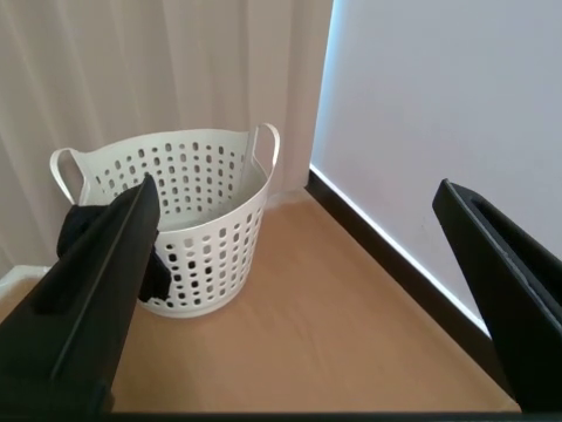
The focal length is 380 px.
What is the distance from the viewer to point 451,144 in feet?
2.538

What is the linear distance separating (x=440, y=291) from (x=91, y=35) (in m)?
0.932

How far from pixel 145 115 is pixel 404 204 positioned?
2.172 ft

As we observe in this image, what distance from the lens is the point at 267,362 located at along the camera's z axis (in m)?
0.841

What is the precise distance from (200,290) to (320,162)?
1.896ft

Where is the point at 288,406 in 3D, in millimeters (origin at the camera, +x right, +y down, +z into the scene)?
(15, 394, 764)

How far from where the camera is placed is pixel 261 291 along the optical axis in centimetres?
98.3

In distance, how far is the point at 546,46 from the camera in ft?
1.904

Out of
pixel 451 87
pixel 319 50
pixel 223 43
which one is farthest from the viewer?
pixel 319 50

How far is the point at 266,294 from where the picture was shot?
0.978m

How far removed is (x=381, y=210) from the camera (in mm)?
1021

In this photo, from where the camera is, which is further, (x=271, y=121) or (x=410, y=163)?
(x=271, y=121)

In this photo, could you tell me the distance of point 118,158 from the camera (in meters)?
0.900

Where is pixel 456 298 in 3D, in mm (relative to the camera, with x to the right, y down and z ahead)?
(401, 200, 879)

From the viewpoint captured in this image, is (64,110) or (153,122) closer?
(64,110)

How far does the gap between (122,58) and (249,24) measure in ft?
0.946

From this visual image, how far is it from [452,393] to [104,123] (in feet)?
3.147

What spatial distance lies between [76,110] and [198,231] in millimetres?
383

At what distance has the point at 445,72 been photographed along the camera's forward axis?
2.416 feet

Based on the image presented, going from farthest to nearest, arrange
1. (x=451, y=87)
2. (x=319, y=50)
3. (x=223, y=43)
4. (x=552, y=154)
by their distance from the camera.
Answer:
(x=319, y=50), (x=223, y=43), (x=451, y=87), (x=552, y=154)

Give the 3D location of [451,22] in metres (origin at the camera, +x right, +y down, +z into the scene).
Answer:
(0.310, -0.343, 0.697)

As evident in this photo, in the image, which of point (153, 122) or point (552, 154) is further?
point (153, 122)

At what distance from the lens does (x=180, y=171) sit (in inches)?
39.83
